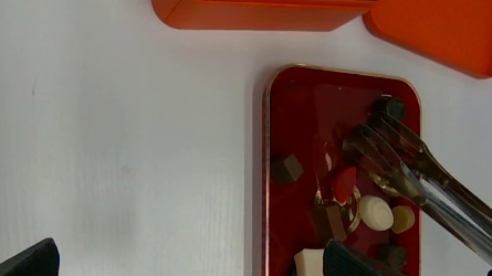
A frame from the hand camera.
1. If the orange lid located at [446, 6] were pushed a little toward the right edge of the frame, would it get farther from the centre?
yes
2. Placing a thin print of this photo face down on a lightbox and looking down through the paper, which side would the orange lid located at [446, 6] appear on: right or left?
left
